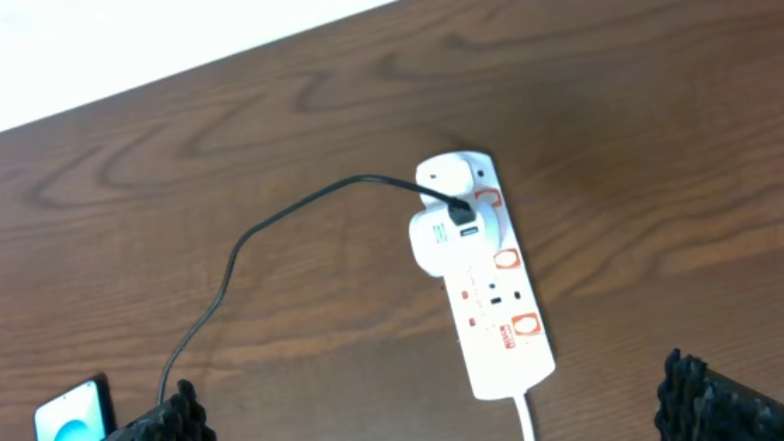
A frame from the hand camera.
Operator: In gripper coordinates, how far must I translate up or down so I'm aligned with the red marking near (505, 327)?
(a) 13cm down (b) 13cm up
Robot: (a) 13cm down
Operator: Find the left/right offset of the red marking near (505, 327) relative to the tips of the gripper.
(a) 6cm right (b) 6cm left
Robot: (a) 6cm right
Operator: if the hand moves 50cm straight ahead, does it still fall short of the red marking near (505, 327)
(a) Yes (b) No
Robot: (b) No
